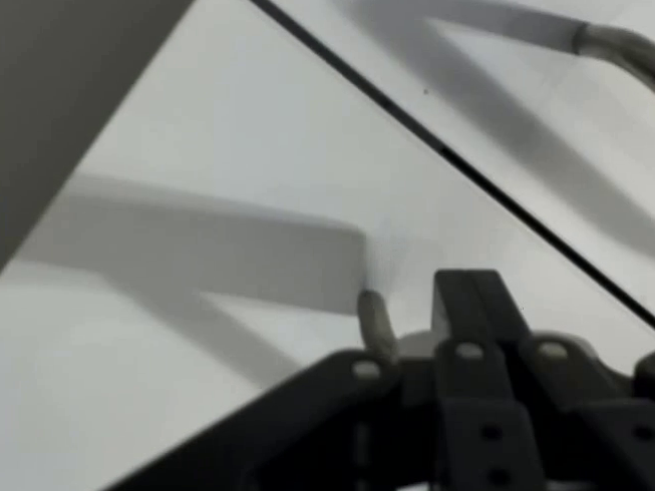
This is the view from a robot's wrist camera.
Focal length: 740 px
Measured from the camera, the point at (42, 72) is 0.493 meters away.
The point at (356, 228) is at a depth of 0.200 meters.
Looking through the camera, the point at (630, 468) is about 0.090 meters away.
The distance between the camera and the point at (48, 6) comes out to 0.482 meters.
